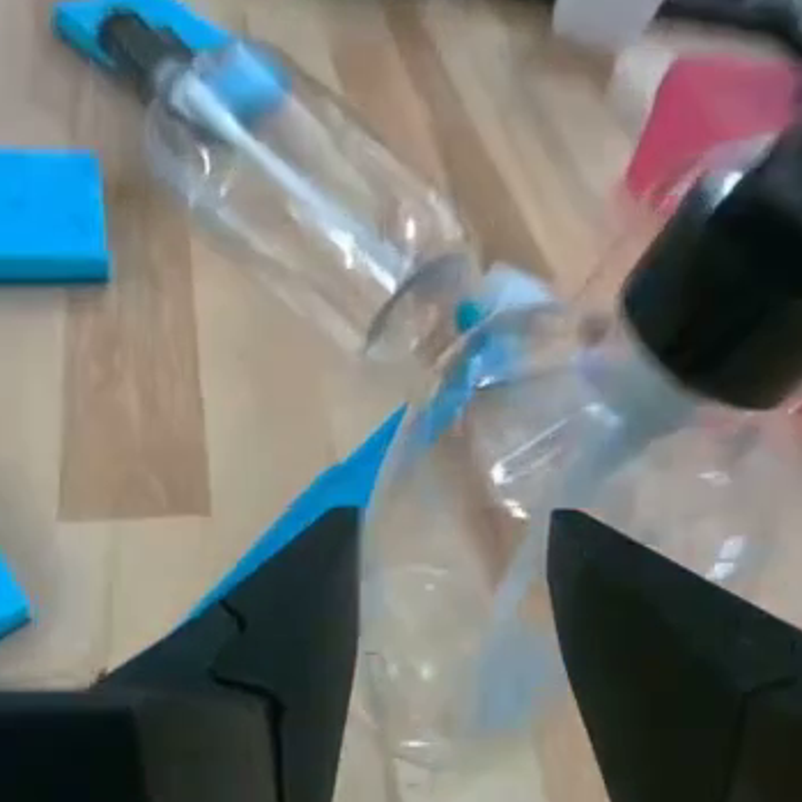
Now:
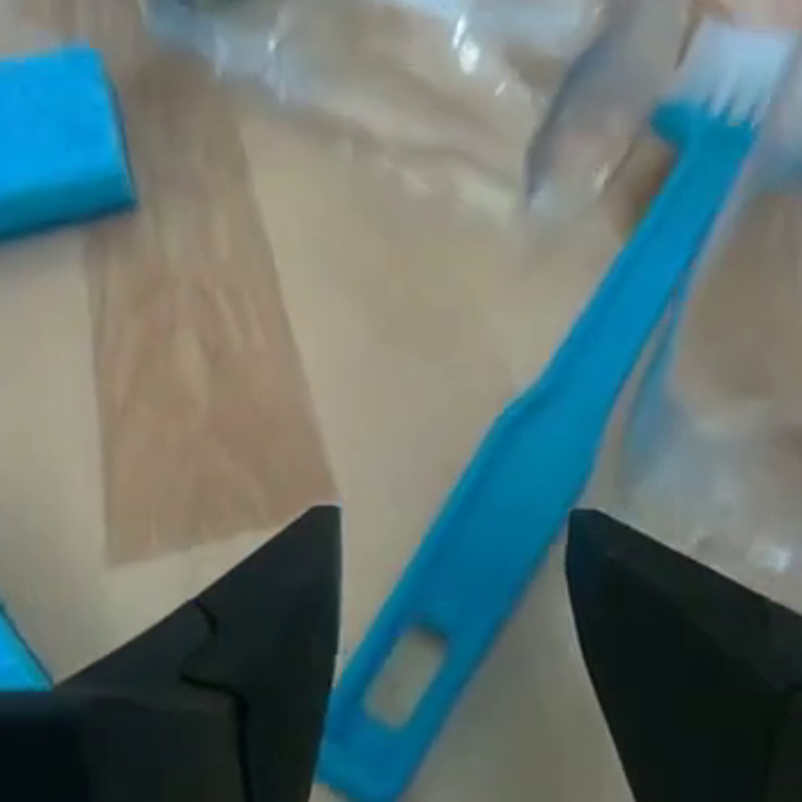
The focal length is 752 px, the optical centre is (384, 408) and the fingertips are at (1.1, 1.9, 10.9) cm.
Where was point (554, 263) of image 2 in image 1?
[377, 387]
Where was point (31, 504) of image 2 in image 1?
[7, 473]
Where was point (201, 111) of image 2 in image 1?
[166, 223]
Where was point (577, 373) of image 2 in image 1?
[367, 464]
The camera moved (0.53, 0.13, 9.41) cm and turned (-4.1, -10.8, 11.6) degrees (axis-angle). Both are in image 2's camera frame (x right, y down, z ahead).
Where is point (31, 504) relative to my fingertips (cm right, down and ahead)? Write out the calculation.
Same point in image 1: (7, 473)
Lens distortion: small
With the camera's turn undone = (7, 473) rotated by (4.1, 10.8, -11.6) degrees = (185, 472)
Shift in x = 185 - 31 = 154 px
Pixels from centre = 185 - 384 = -199 px
Depth = (focal length * move right - pixels from centre * move ahead) / shift = (752 * 0.53 - (-199) * 9.41) / 154 = (398.56 - (-1872.59)) / 154 = 2271.15 / 154 = 14.7 cm
Right of the camera = (x - centre x) * depth / focal length = (31 - 384) * 14.7 / 752 = -6.9 cm
Down from the camera = (y - centre y) * depth / focal length = (504 - 408) * 14.7 / 752 = 1.9 cm
Offset = (right, down, depth) - fingertips = (-6.9, 1.9, 14.7) - (1.1, 1.9, 10.9) = (-8.0, 0.0, 3.8) cm
If I closed now, would that point be between the fingertips? no
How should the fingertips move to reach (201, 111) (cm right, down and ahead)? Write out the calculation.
Same point in image 1: (166, 223)
Lens distortion: small
With the camera's turn undone = (166, 223) rotated by (4.1, 10.8, -11.6) degrees = (273, 207)
Shift in y = 207 - 111 = 96 px
Pixels from centre = 207 - 408 = -201 px
Depth = (focal length * move down - pixels from centre * move ahead) / shift = (752 * 0.13 - (-201) * 9.41) / 96 = (97.76 - (-1891.41)) / 96 = 1989.17 / 96 = 20.7 cm
Right of the camera = (x - centre x) * depth / focal length = (201 - 384) * 20.7 / 752 = -5.0 cm
Down from the camera = (y - centre y) * depth / focal length = (111 - 408) * 20.7 / 752 = -8.2 cm
Offset = (right, down, depth) - fingertips = (-5.0, -8.2, 20.7) - (1.1, 1.9, 10.9) = (-6.1, -10.1, 9.8) cm
If I closed now, would that point be between the fingertips? no
